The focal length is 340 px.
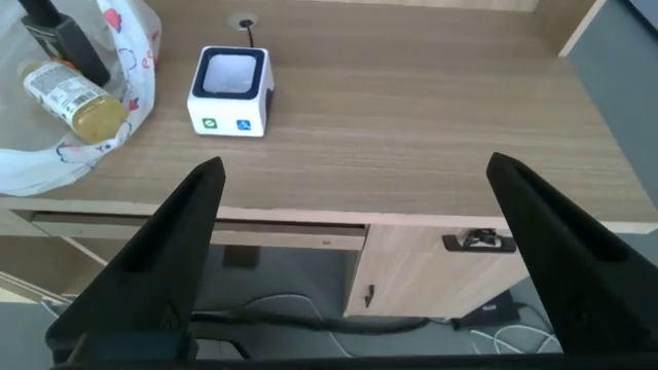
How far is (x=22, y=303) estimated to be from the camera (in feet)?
3.322

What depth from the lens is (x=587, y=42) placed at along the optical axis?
76.87 inches

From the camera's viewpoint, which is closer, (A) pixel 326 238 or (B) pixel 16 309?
(A) pixel 326 238

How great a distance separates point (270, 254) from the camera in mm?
1126

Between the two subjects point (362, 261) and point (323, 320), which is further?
point (323, 320)

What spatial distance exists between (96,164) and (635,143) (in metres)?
1.995

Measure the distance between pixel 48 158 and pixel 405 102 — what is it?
1.522 feet

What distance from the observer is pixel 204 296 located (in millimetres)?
1040

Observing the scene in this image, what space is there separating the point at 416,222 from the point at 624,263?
350 millimetres

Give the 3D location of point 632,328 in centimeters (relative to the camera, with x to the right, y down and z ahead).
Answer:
(5.8, 2.7, 6.3)

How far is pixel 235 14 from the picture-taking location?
0.646 m

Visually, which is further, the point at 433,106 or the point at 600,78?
the point at 600,78

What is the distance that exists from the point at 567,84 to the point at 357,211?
0.447 meters

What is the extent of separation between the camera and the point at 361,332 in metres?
1.000

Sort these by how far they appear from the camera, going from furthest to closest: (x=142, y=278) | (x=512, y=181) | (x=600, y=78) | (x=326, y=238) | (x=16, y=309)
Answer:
1. (x=600, y=78)
2. (x=16, y=309)
3. (x=326, y=238)
4. (x=512, y=181)
5. (x=142, y=278)

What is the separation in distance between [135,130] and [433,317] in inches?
33.73

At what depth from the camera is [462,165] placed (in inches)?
17.81

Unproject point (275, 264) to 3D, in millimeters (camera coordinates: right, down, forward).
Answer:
(-172, 265, 1103)

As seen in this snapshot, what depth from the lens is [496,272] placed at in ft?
2.060

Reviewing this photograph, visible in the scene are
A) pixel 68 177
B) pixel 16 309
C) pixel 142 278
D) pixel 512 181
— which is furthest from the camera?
pixel 16 309

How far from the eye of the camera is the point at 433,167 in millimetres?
450

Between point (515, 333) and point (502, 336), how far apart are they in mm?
45

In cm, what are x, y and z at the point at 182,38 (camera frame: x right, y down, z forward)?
(-25.9, -25.9, 59.8)
